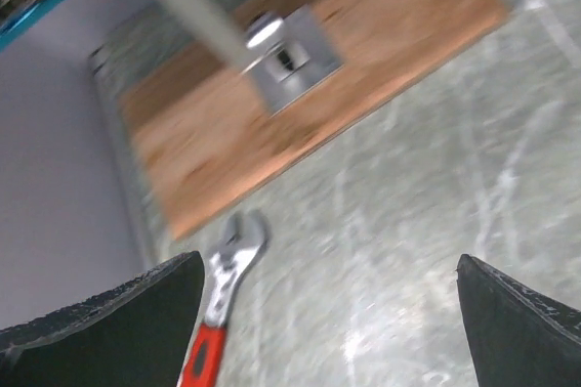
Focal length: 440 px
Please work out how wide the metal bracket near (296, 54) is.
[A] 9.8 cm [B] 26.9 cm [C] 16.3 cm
A

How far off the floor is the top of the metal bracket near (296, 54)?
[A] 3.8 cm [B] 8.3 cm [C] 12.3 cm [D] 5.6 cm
B

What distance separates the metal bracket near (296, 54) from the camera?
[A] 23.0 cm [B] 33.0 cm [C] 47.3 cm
C

